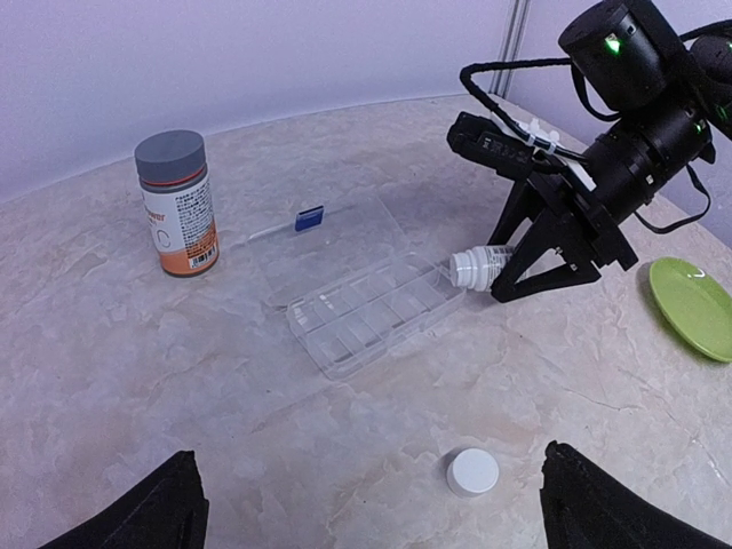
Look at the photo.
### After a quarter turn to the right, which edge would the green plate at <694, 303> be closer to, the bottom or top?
bottom

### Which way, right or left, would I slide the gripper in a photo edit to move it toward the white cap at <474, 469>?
right

